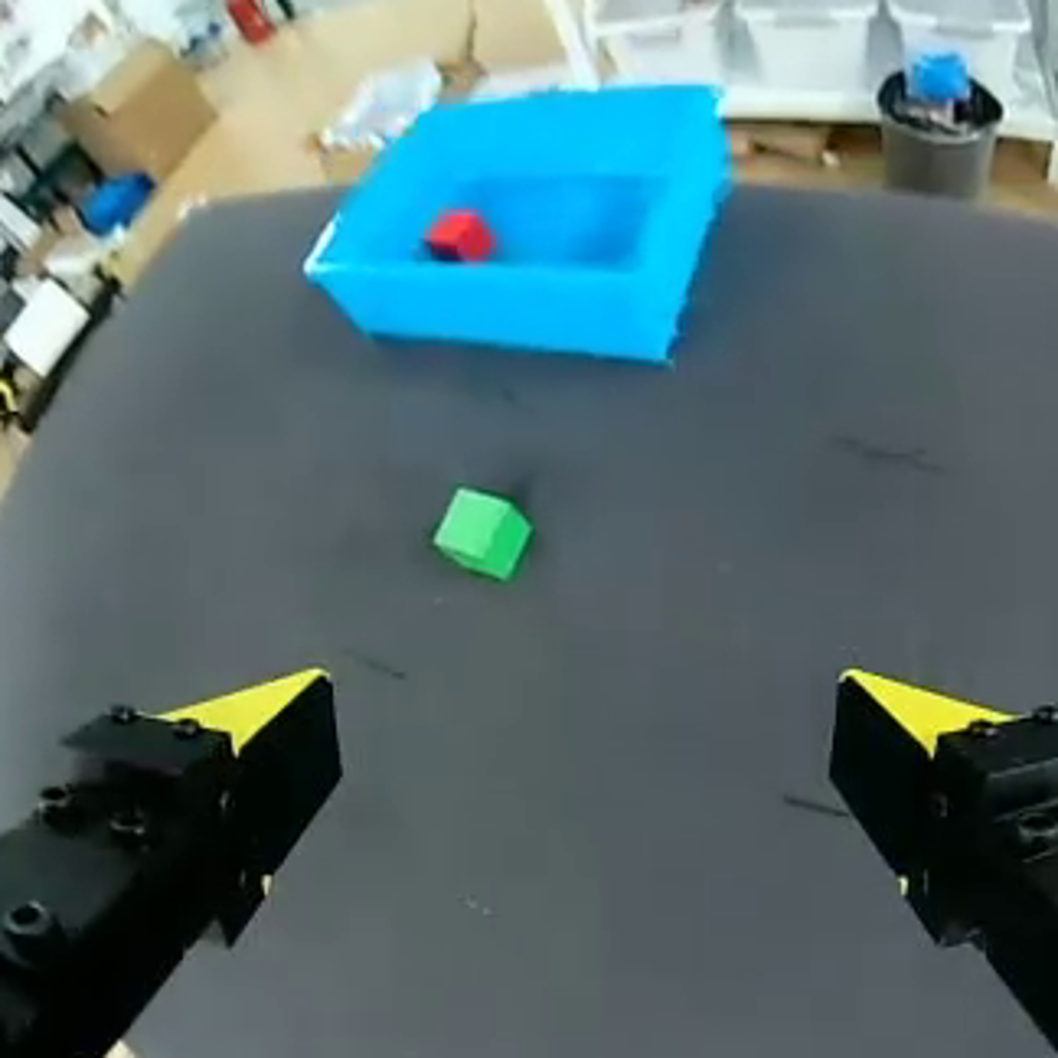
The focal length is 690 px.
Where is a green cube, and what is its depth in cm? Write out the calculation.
Location: (481, 530)
Endpoints: (445, 514), (521, 552)
Apparent span = sqrt((521 - 445)**2 + (552 - 514)**2) = 85 px
Real span ~ 3.9 cm
Depth = focal length * real span / apparent span = 690 * 3.9 / 85 = 31.7 cm
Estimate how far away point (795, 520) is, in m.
0.297
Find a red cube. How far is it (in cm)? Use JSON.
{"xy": [462, 236], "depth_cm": 41.5}
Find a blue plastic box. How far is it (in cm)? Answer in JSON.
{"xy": [599, 187], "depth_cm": 44.6}
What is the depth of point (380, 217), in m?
0.429
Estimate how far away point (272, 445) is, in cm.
41.3
